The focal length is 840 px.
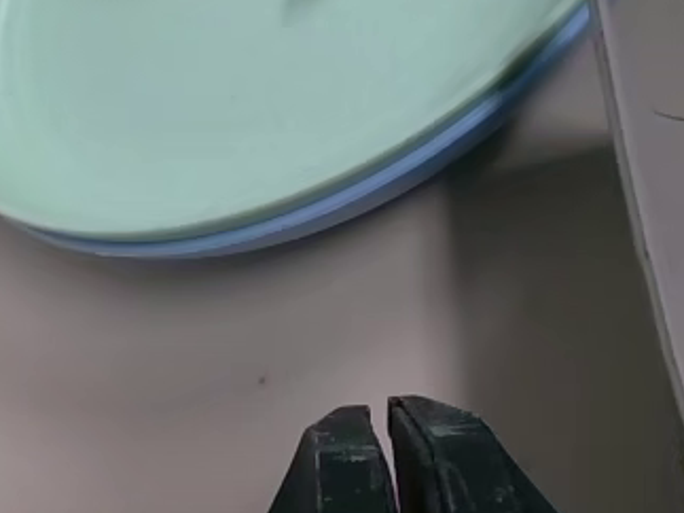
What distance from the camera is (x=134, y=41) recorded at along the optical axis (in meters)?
0.222

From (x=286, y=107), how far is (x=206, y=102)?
0.075 ft

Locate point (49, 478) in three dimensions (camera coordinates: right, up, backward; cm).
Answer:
(-6.0, -4.6, -16.7)

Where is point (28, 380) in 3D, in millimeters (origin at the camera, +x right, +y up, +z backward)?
(-70, -28, -181)

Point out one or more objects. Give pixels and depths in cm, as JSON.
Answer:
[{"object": "blue plate", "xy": [320, 208], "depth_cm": 15.5}]

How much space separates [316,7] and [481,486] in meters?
0.149

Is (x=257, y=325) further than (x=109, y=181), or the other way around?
(x=109, y=181)

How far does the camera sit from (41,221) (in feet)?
0.575

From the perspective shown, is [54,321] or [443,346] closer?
[443,346]

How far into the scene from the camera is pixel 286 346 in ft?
0.528

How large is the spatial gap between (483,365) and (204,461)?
0.182 feet

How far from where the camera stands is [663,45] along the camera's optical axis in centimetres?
15.8

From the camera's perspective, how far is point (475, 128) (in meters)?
0.149

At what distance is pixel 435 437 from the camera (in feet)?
0.274

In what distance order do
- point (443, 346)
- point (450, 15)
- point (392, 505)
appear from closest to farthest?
point (392, 505), point (443, 346), point (450, 15)

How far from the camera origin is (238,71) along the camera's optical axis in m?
0.202

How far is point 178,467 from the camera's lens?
157 mm
